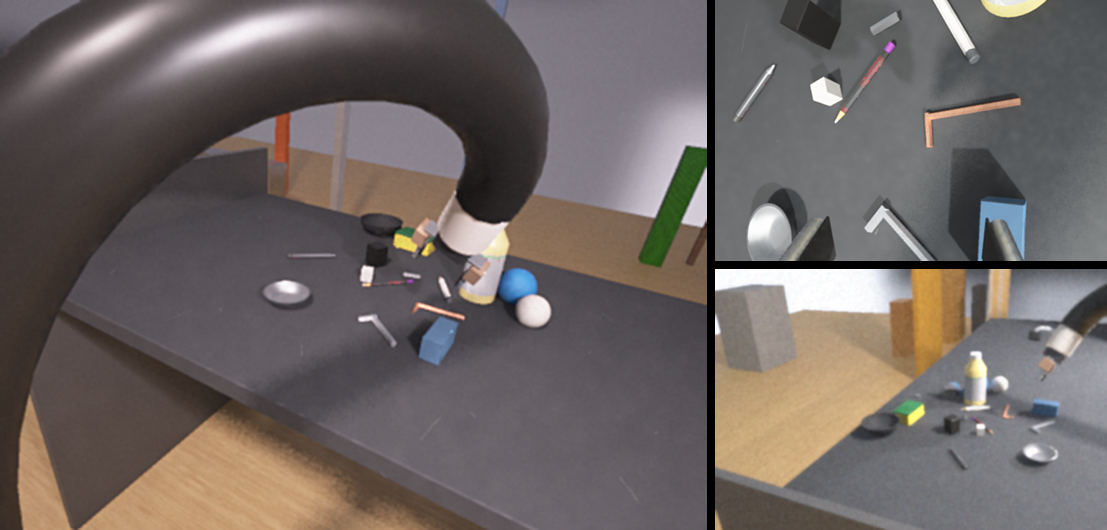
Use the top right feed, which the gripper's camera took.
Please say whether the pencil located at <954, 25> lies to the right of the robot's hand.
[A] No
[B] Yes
B
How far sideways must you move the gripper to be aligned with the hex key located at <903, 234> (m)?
0.015 m left
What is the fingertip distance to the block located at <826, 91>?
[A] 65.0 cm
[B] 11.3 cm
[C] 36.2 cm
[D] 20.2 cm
D
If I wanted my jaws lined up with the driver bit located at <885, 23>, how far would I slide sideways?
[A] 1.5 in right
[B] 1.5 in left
B
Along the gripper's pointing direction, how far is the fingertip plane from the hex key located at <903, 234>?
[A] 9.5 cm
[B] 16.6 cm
A
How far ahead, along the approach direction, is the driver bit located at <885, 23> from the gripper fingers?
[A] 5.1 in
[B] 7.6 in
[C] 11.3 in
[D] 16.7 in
B
